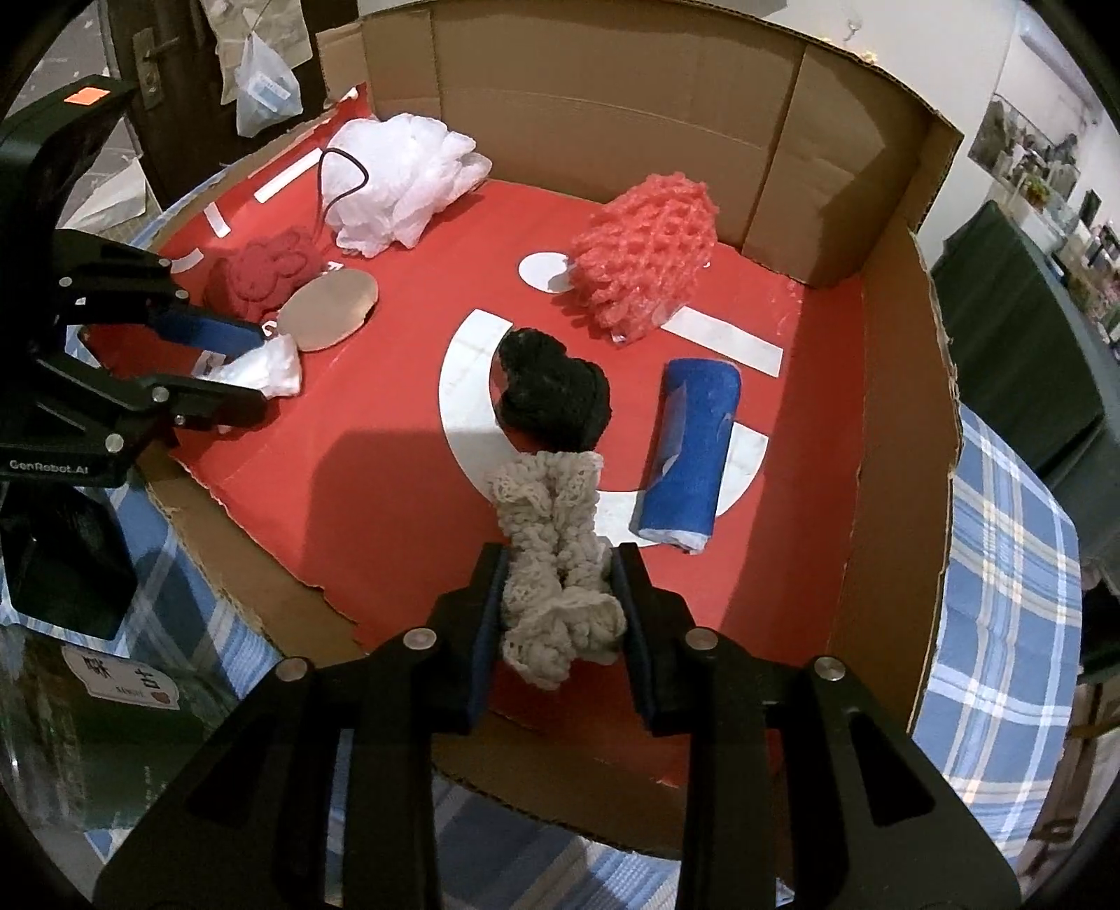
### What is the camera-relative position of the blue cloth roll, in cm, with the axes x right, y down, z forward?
(5.3, -2.1, 15.2)

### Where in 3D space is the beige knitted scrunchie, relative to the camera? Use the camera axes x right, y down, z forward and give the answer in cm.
(0.1, 3.8, 9.3)

